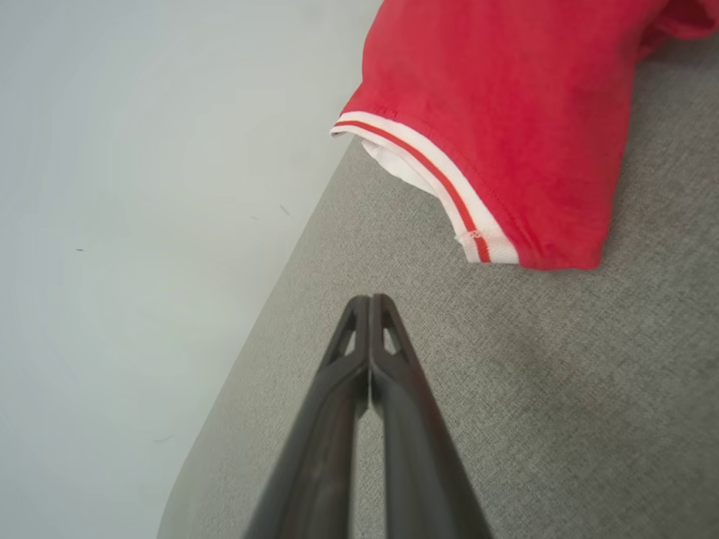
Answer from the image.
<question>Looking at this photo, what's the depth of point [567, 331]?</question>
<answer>Somewhere near 13.1 cm.</answer>
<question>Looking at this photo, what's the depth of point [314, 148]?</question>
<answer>Somewhere near 53.2 cm.</answer>
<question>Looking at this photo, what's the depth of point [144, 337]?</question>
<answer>Somewhere near 60.6 cm.</answer>
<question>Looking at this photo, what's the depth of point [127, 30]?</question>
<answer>Somewhere near 43.4 cm.</answer>
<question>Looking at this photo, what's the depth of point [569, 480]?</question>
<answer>Somewhere near 11.0 cm.</answer>
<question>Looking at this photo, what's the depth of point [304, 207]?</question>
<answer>Somewhere near 56.7 cm.</answer>
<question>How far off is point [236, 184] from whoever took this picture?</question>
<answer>Point [236, 184] sits about 53.2 cm away.</answer>
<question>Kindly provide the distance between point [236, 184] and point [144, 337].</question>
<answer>Best guess: 28.9 cm.</answer>
